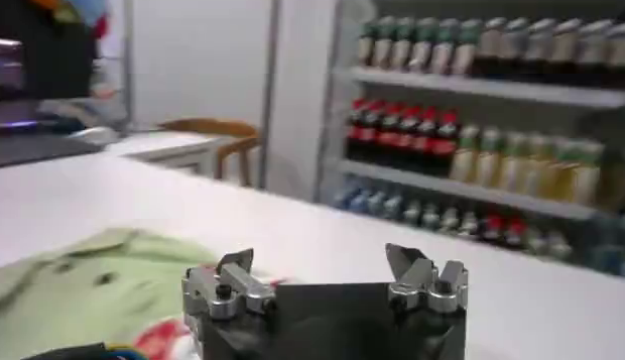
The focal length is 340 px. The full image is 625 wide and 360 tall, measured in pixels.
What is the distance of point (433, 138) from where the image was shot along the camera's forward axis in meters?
1.221

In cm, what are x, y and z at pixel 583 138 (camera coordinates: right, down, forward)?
(93.5, -14.2, 113.8)

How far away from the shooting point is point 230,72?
215.1 cm

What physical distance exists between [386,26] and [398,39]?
6.8 centimetres

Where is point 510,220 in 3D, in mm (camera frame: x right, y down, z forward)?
(735, 150, 1224)

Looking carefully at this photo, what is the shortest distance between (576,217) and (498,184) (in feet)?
0.827

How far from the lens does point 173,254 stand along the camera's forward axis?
1.336 ft

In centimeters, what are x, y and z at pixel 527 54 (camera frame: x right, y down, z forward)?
(70.0, -40.5, 107.6)

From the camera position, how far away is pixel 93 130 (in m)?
0.935

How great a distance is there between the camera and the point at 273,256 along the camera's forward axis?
43.1 centimetres

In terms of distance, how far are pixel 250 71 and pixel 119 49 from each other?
107.1 centimetres

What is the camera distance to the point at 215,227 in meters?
0.493

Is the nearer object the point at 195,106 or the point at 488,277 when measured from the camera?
the point at 488,277

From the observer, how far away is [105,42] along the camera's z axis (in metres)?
2.416

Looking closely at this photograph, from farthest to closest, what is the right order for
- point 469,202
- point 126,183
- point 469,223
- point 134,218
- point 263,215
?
point 469,202 → point 469,223 → point 126,183 → point 263,215 → point 134,218

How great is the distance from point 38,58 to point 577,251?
1.833 metres

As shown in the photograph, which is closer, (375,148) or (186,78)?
(375,148)

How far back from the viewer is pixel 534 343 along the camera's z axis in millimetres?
319

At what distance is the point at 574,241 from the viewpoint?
1151mm

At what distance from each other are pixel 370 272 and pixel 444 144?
0.920m

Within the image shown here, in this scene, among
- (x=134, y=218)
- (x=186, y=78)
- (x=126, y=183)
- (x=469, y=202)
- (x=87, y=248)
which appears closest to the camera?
(x=87, y=248)

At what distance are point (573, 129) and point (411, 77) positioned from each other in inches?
28.45

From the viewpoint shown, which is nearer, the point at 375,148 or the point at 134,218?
the point at 134,218
